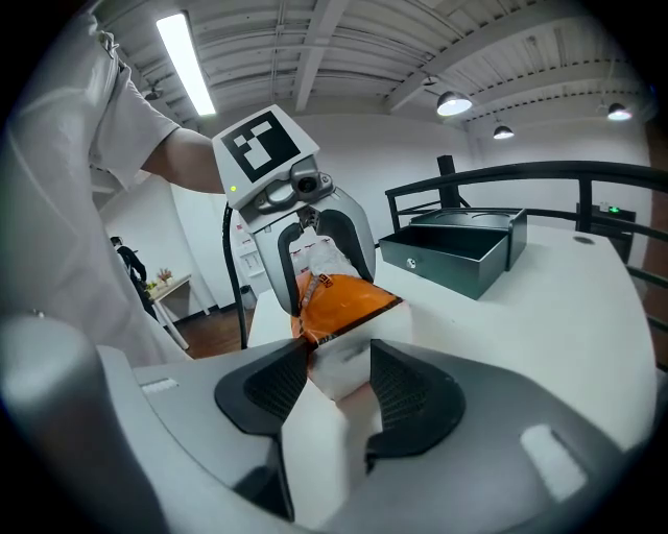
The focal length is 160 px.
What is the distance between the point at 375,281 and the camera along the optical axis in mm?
315

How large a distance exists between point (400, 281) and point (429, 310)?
98mm

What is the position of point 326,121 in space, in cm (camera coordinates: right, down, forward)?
(-16.0, -241.3, 212.2)

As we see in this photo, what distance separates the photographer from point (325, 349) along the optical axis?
0.314 ft

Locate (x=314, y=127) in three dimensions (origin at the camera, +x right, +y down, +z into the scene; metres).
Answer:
(-0.346, -2.253, 2.111)

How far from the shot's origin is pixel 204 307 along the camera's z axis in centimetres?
228.1

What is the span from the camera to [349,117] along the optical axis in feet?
7.164

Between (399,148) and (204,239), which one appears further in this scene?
(399,148)

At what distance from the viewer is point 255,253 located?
2116mm

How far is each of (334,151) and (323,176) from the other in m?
2.778

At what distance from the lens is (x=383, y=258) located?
15.20 inches

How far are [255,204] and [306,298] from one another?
0.330ft

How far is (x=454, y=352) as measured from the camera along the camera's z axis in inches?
4.86

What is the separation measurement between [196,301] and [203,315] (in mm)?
281

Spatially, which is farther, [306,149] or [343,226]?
[343,226]

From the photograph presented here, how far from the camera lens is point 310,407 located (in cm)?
11.5

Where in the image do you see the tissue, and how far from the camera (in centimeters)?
(318, 250), 17.8 centimeters

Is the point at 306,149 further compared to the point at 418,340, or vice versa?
the point at 418,340
